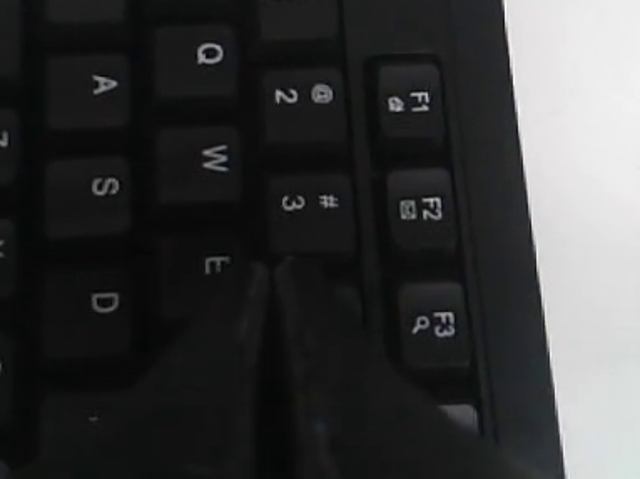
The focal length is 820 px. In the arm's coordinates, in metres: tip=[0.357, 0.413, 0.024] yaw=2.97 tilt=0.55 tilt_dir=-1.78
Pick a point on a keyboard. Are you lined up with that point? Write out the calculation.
Keyboard: at (47, 94)
Going straight down, the gripper lands at: (264, 354)
Error right in the image ≈ -0.038 m
Error up in the image ≈ 0.044 m
Image right, in the arm's axes = (cos(yaw), sin(yaw)) = (cos(2.97), sin(2.97)) = (-0.985, 0.171)
Image up, in the arm's axes = (-sin(yaw), cos(yaw)) = (-0.171, -0.985)
Move = error right · image right + error up · image up = -0.038 · (-0.985, 0.171) + 0.044 · (-0.171, -0.985) = (0.030, -0.050) m
Target = tip + move = (0.357, 0.413) + (0.030, -0.050) = (0.387, 0.363) m
Distance to move = √(0.030² + (-0.050)²) = 0.058 m
Lined up (within 0.02 m)? 0.058 ≥ 0.02, so no
